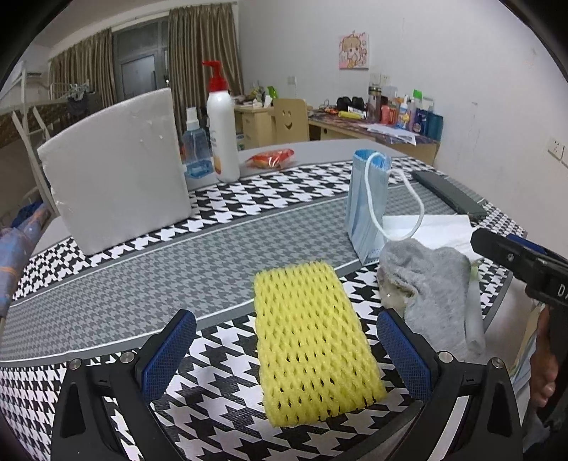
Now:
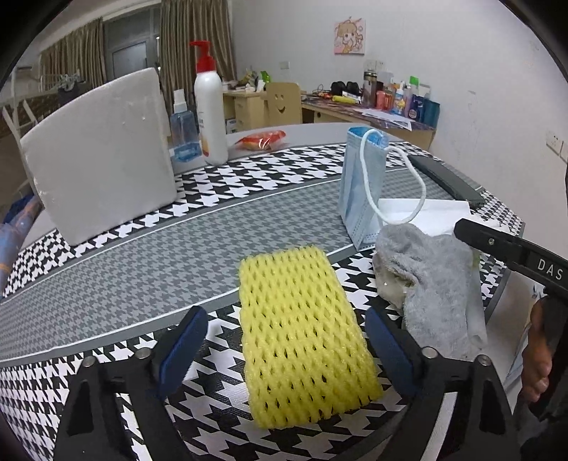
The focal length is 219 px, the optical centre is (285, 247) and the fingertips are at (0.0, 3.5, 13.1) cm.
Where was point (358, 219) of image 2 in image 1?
[363, 236]
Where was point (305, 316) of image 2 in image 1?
[315, 324]
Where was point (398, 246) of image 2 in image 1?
[399, 260]
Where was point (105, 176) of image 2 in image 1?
[122, 190]
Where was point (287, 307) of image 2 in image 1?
[298, 316]
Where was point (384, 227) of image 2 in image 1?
[388, 243]
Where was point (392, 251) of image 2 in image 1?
[394, 265]
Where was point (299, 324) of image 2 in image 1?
[309, 332]
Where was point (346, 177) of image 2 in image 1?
[352, 197]
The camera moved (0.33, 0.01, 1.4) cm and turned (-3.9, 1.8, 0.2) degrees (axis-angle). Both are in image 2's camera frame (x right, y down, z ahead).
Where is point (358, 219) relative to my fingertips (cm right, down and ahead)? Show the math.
Same point in image 1: (363, 236)
Lens distortion: small
Corrected for the turn = (363, 236) rotated by (3.9, -1.8, -0.2) degrees = (356, 221)
Parallax in x = 356 - 358 = -2 px, too small to triangulate
Depth by eye ≈ 16.9 cm
Right of the camera ≈ 5.8 cm
Down from the camera ≈ -2.2 cm
Offset = (right, down, depth) - fingertips = (5.8, -2.2, 16.9) - (0.0, 3.5, 13.1) = (5.8, -5.7, 3.8) cm
Between the fingers? no
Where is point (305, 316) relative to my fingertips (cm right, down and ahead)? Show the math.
Same point in image 1: (315, 324)
Lens distortion: small
Corrected for the turn = (315, 324) rotated by (3.9, -1.8, -0.2) degrees = (308, 307)
Parallax in y = 307 - 316 = -9 px, too small to triangulate
Depth by eye ≈ 12.1 cm
Right of the camera ≈ 1.1 cm
Down from the camera ≈ 4.0 cm
Offset = (right, down, depth) - fingertips = (1.1, 4.0, 12.1) - (0.0, 3.5, 13.1) = (1.1, 0.5, -1.0) cm
Between the fingers? yes
